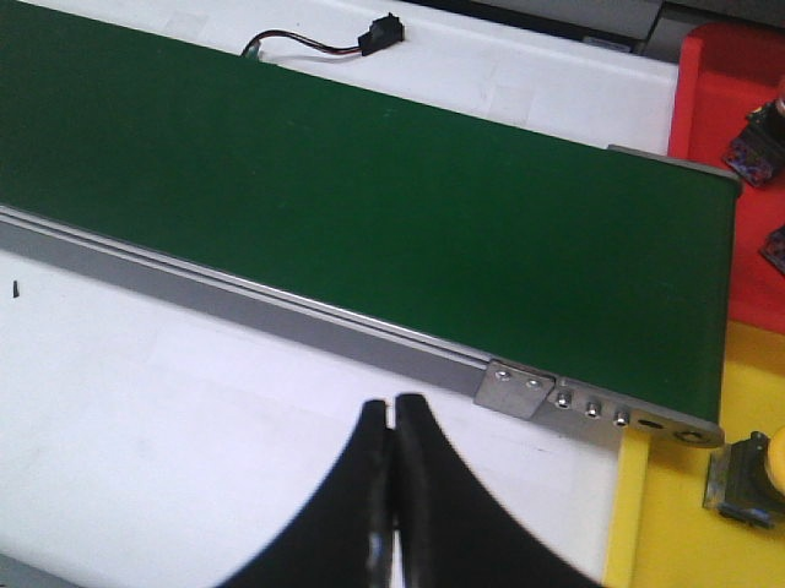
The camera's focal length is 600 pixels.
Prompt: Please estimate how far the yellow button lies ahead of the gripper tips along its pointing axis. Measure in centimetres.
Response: The approach-axis offset between the TCP and the yellow button is 13.0cm.

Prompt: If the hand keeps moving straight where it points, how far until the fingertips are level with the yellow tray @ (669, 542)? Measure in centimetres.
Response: To be level with the yellow tray, the gripper must still advance 15.7cm.

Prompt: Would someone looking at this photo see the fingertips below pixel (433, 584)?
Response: No.

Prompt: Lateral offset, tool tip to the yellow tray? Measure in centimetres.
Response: Measured left/right from the fingertips, the yellow tray sits 14.5cm to the right.

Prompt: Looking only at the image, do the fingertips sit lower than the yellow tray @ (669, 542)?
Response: No.

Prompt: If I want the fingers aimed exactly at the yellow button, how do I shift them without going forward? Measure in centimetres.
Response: The lateral and vertical move bringing the gripper in line with the yellow button is 16.9cm to the right and 9.8cm down.

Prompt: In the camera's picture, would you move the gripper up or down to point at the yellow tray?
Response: Aiming the end effector at the yellow tray requires, in the camera image, a move down.

